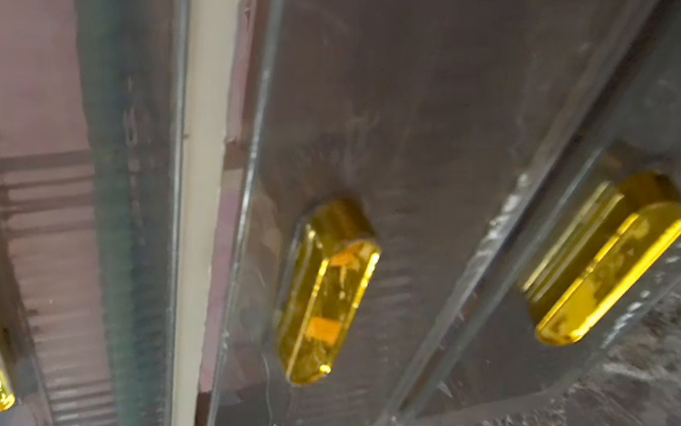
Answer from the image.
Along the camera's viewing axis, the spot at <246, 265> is 11.3 centimeters out.
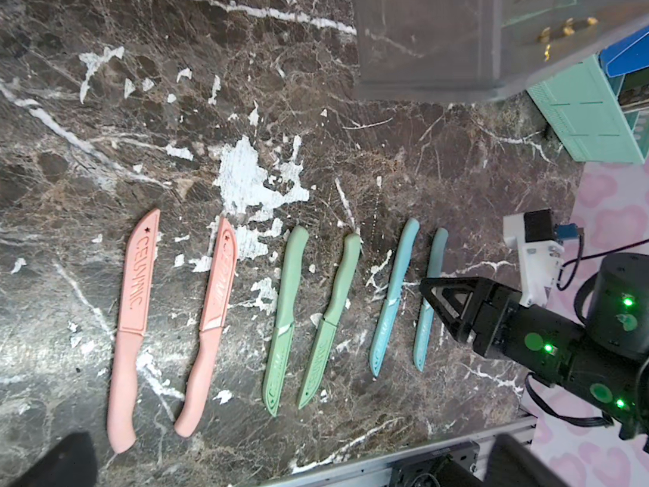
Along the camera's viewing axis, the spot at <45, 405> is 25.8 centimeters out.
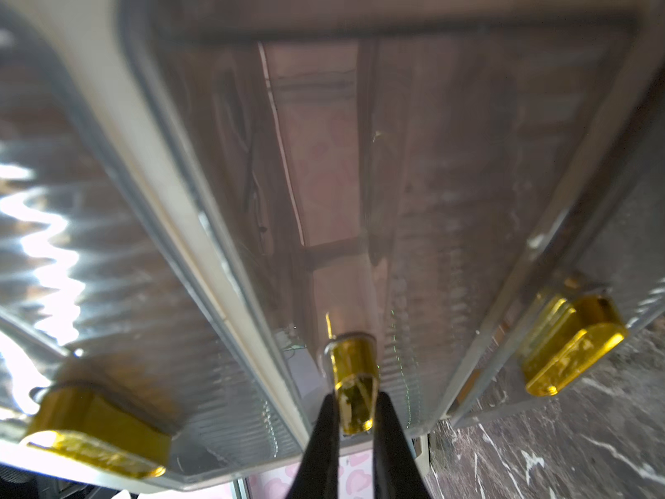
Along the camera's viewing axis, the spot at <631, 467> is 13.0 centimeters out.
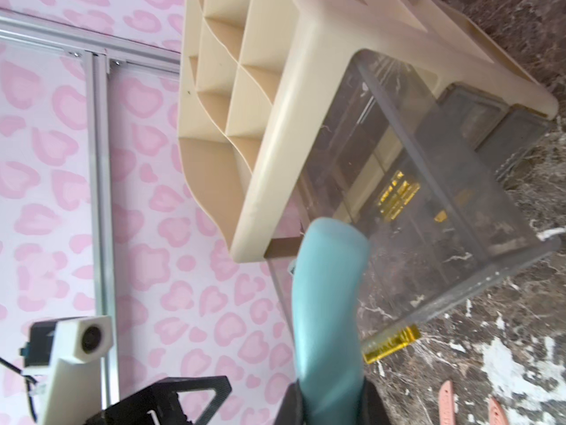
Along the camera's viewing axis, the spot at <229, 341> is 69.9 centimeters out.
